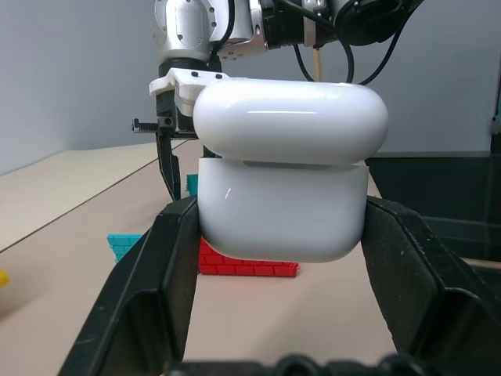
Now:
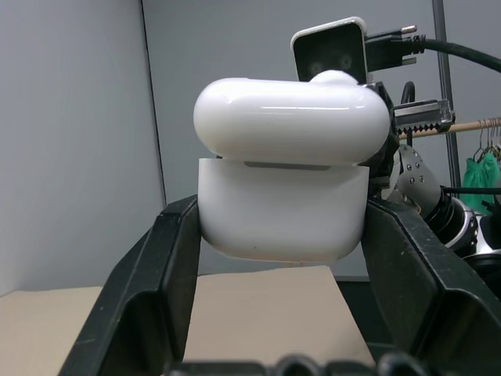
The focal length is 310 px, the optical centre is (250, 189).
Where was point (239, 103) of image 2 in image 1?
moved
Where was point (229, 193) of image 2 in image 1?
moved
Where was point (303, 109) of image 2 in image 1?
moved
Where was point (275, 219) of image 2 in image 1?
moved
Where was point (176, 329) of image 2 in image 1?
on the gripper
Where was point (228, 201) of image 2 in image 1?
moved
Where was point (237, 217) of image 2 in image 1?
moved
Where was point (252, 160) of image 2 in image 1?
moved
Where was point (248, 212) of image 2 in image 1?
moved
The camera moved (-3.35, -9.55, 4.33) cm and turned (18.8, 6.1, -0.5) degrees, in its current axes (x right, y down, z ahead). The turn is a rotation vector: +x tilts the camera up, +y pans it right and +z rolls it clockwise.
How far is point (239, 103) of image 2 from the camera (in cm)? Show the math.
Match in image 1: it moved, so can't triangulate
Depth ≈ 7.4 cm
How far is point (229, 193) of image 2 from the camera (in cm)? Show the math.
Match in image 1: it moved, so can't triangulate
Depth ≈ 9.0 cm
